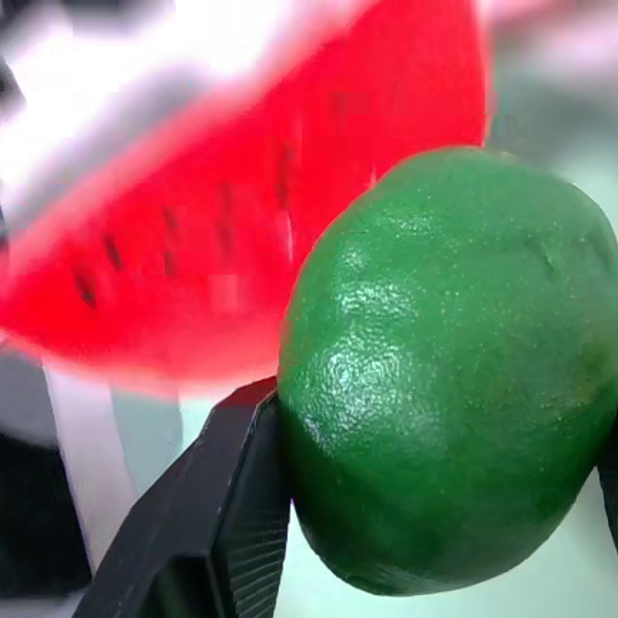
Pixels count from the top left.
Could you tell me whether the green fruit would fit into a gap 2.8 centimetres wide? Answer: No
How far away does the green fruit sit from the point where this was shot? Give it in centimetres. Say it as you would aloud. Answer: Seven centimetres
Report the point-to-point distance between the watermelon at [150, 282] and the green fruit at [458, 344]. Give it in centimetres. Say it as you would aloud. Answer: Eleven centimetres
